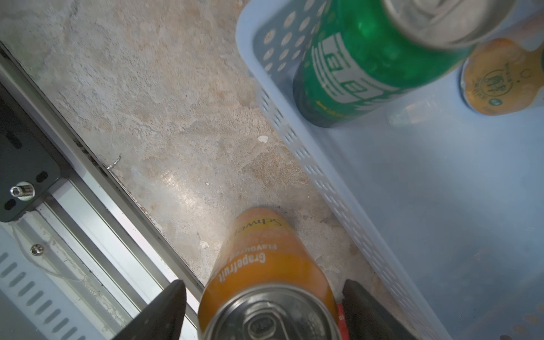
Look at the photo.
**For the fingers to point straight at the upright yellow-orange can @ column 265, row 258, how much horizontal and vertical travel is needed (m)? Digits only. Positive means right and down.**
0.000, -0.019

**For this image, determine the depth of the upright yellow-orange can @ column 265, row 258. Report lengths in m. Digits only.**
0.087

